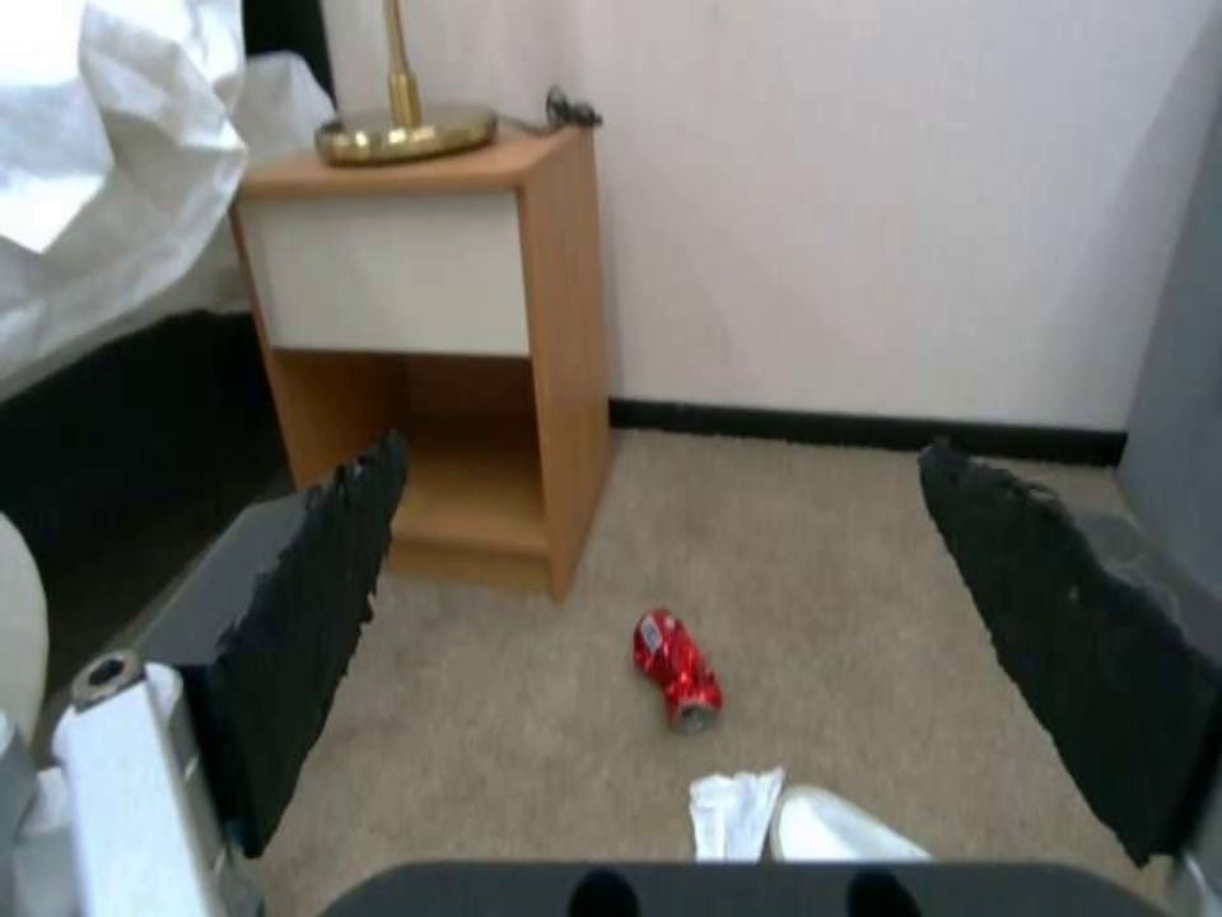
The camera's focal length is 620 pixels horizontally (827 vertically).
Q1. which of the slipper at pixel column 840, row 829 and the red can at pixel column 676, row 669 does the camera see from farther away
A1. That would be the red can.

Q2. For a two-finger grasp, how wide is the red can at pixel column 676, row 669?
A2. About 6.5 centimetres, judging by the image.

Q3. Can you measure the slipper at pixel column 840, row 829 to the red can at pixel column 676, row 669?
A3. Best guess: 21.3 centimetres.

